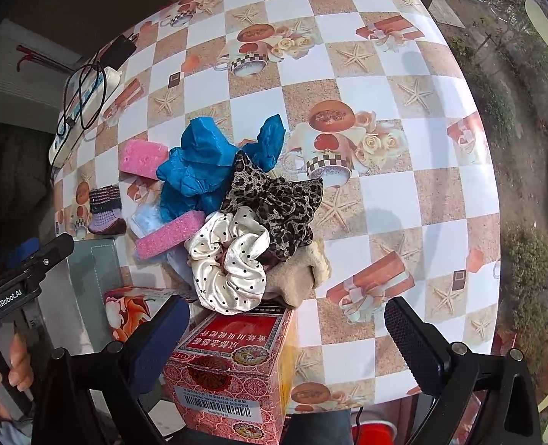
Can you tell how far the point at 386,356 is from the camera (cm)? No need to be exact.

24 cm

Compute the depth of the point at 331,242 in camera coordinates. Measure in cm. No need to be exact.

25 cm

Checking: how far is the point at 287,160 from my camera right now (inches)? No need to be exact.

10 in

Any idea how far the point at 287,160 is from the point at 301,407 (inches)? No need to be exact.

13 in

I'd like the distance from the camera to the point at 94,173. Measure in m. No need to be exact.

0.32 m

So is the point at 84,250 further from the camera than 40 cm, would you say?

nope

